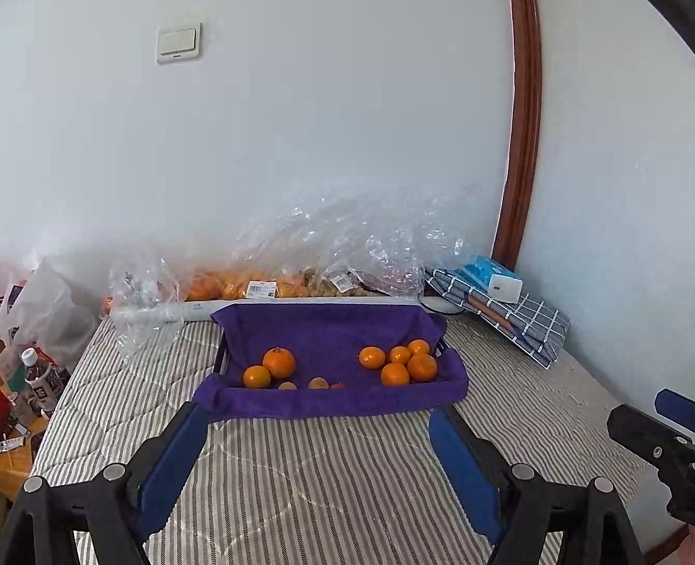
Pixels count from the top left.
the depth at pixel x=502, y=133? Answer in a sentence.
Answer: I'd say 70.3 centimeters.
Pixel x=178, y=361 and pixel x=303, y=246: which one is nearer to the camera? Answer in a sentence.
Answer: Pixel x=178, y=361 sits closer.
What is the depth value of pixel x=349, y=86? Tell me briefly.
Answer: 56.7 centimeters, roughly.
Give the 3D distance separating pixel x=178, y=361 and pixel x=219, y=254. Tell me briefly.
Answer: Looks like 28.2 centimeters.
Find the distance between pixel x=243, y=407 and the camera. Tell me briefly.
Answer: Estimated at 33.5 centimeters.
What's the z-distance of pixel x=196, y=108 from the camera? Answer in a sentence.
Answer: That's 49.8 centimeters.
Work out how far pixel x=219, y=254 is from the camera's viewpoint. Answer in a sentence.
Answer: It's roughly 63.2 centimeters from the lens.
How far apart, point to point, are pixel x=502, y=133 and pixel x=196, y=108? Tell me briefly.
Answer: Roughly 72.0 centimeters in a straight line.
